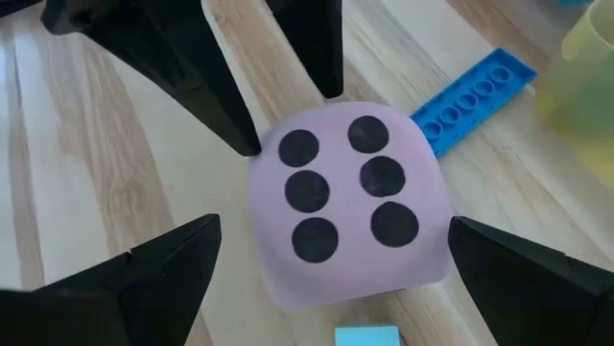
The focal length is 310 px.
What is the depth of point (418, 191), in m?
0.116
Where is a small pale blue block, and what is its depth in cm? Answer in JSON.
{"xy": [366, 332], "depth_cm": 15.7}
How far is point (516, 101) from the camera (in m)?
0.213
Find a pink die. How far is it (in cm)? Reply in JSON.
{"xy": [350, 207], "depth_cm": 11.6}
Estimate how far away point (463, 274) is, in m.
0.098
